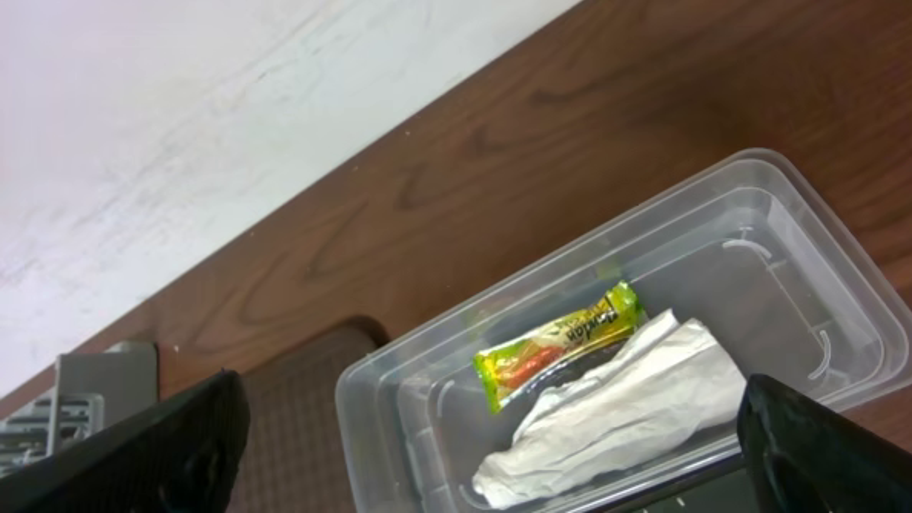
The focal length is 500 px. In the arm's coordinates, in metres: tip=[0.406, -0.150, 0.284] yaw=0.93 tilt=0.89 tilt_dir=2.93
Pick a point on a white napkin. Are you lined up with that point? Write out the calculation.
White napkin: pixel (616, 418)
Going straight down, the gripper lands at: (680, 419)
Error right in the picture ≈ -0.040 m
Error up in the picture ≈ 0.000 m
Picture right, in the arm's axes = (cos(yaw), sin(yaw)) = (cos(0.93), sin(0.93)) = (0.598, 0.802)
Picture up, in the arm's axes = (-sin(yaw), cos(yaw)) = (-0.802, 0.598)
Move = error right * picture right + error up * picture up = -0.040 * (0.598, 0.802) + 0.000 * (-0.802, 0.598) = (-0.024, -0.032) m
Target = tip + move = (0.406, -0.150) + (-0.024, -0.032) = (0.382, -0.182) m
Distance to move = sqrt((-0.024)^2 + (-0.032)^2) = 0.040 m
Lined up (within 0.02 m)? 0.040 >= 0.02, so no
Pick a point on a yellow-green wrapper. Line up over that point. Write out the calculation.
Yellow-green wrapper: pixel (530, 357)
Going straight down, the gripper lands at: (680, 419)
Error right in the picture ≈ -0.097 m
Error up in the picture ≈ 0.043 m
Picture right, in the arm's axes = (cos(yaw), sin(yaw)) = (cos(0.93), sin(0.93)) = (0.598, 0.802)
Picture up, in the arm's axes = (-sin(yaw), cos(yaw)) = (-0.802, 0.598)
Move = error right * picture right + error up * picture up = -0.097 * (0.598, 0.802) + 0.043 * (-0.802, 0.598) = (-0.092, -0.052) m
Target = tip + move = (0.406, -0.150) + (-0.092, -0.052) = (0.314, -0.202) m
Distance to move = sqrt((-0.092)^2 + (-0.052)^2) = 0.106 m
Lined up to begin with (within 0.02 m)? 0.106 >= 0.02, so no
